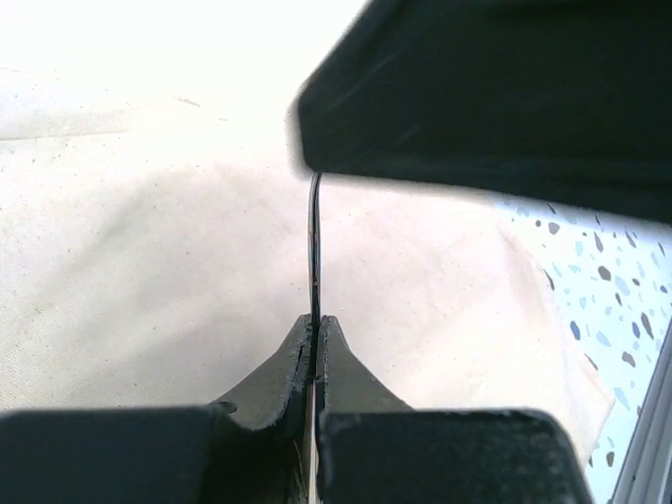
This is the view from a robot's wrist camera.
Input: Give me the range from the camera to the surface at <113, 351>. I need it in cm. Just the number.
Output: 15.2
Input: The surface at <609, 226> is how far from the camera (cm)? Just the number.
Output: 42.7
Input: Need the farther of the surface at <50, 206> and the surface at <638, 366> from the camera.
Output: surface at <638, 366>
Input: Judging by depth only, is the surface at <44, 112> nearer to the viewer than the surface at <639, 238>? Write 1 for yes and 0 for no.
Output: 1
